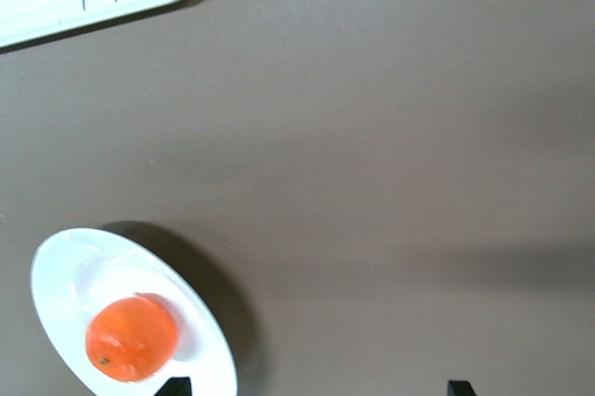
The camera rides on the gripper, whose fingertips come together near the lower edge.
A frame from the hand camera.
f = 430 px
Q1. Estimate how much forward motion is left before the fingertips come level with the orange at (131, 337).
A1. 19.3cm

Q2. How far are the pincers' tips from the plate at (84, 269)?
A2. 34.1cm

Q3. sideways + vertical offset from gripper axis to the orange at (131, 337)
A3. 17.2cm left / 5.1cm down

